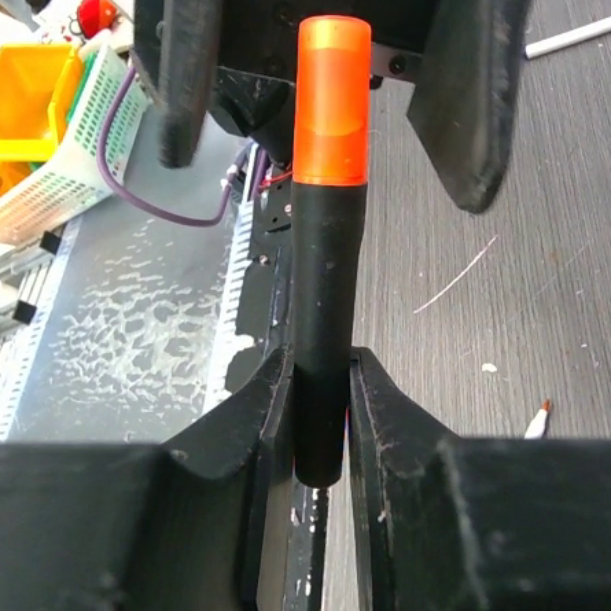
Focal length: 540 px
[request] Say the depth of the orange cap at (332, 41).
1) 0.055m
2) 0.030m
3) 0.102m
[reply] 3) 0.102m
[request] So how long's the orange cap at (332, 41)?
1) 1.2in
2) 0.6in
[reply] 1) 1.2in
